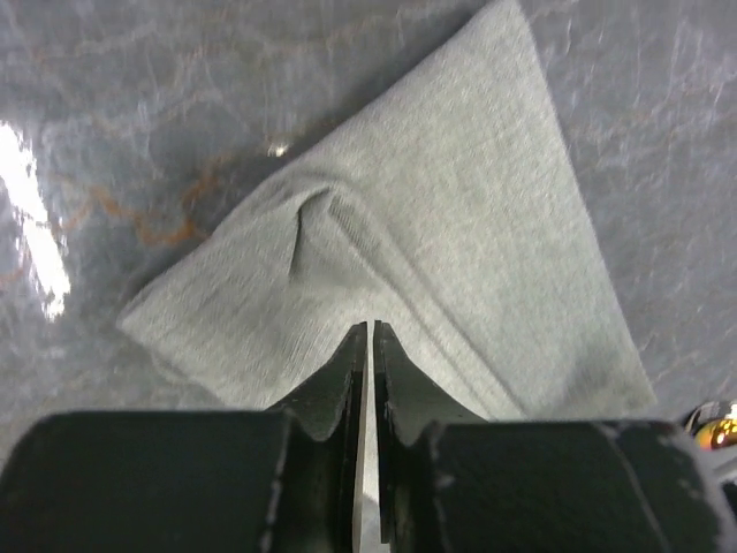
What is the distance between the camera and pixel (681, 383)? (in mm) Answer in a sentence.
In this image, the depth of pixel (681, 383) is roughly 331 millimetres.

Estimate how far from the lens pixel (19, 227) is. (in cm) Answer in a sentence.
The depth of pixel (19, 227) is 12.6 centimetres.

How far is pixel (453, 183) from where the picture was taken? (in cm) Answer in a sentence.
Pixel (453, 183) appears at a camera distance of 18.0 centimetres.

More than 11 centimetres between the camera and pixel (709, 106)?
Yep.

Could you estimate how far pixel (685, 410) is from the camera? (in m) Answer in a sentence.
Pixel (685, 410) has a depth from the camera of 0.351 metres.

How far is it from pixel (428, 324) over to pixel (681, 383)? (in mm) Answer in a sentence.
The straight-line distance between pixel (428, 324) and pixel (681, 383) is 249 millimetres.

